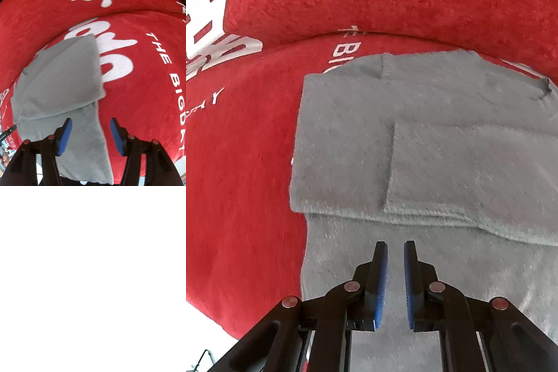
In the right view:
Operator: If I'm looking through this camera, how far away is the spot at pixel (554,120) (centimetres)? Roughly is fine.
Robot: Looks like 18 centimeters.
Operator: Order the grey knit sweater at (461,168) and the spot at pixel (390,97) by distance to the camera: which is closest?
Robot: The grey knit sweater at (461,168), I think.
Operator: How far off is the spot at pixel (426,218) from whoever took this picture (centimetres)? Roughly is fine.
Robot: The camera is 16 centimeters from the spot at pixel (426,218).
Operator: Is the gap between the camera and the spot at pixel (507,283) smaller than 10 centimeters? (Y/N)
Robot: N.
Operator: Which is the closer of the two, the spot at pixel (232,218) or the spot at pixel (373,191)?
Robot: The nearer one is the spot at pixel (373,191).
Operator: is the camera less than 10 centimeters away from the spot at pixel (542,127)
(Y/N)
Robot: N.
